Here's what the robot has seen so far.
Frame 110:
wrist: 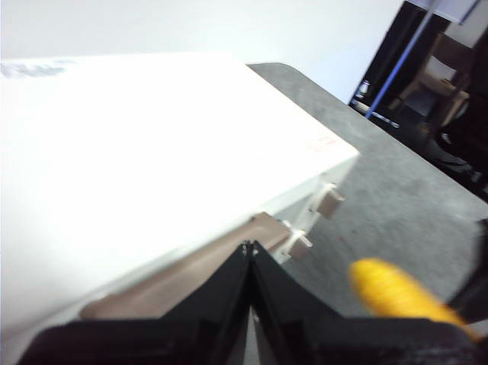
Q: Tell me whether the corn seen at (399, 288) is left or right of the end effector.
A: right
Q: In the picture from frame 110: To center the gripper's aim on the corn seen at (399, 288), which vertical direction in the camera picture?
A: down
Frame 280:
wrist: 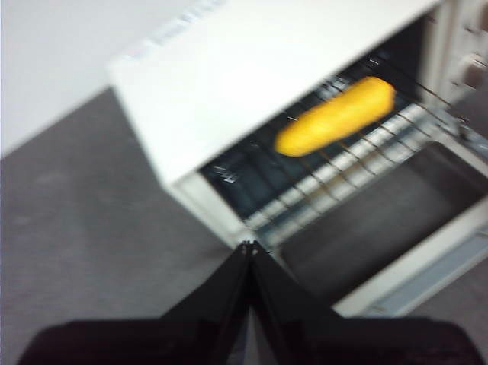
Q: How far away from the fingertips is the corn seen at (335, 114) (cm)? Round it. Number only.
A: 24
